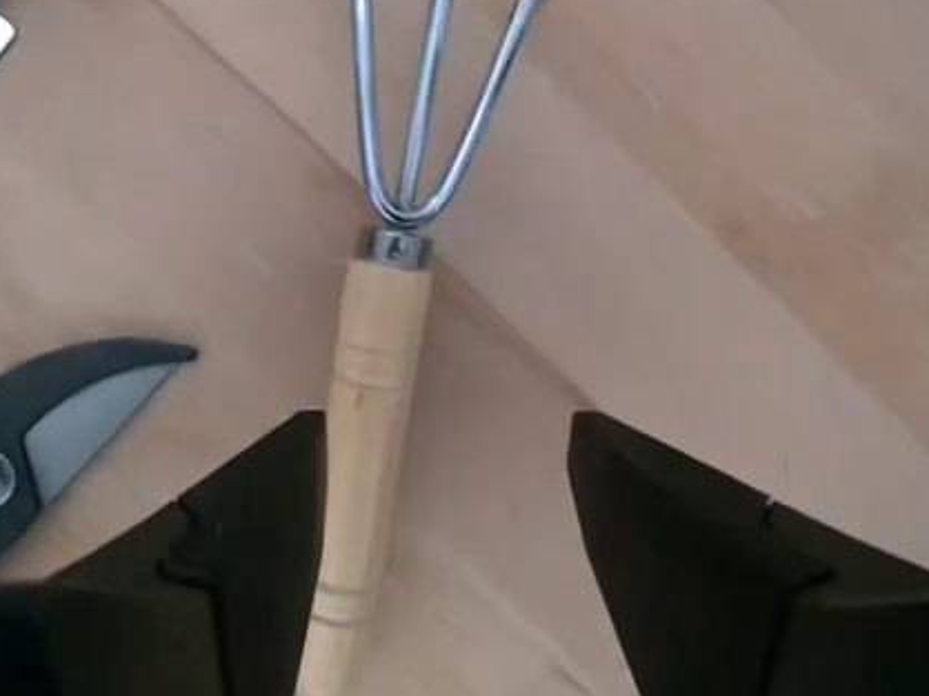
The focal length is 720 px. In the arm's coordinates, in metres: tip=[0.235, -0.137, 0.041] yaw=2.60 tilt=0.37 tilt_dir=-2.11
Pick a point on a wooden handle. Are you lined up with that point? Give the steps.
Wooden handle: pixel (385, 292)
Going straight down, the gripper lands at: (435, 414)
Error right in the image ≈ -0.011 m
Error up in the image ≈ 0.026 m
Image right, in the arm's axes = (cos(yaw), sin(yaw)) = (cos(2.60), sin(2.60)) = (-0.857, 0.516)
Image up, in the arm's axes = (-sin(yaw), cos(yaw)) = (-0.516, -0.857)
Move = error right × image right + error up × image up = -0.011 × (-0.857, 0.516) + 0.026 × (-0.516, -0.857) = (-0.004, -0.028) m
Goal = tip + move = (0.235, -0.137) + (-0.004, -0.028) = (0.231, -0.165) m
Length of the move = √((-0.004)² + (-0.028)²) = 0.028 m
Lined up (within 0.02 m)? 0.028 ≥ 0.02, so no
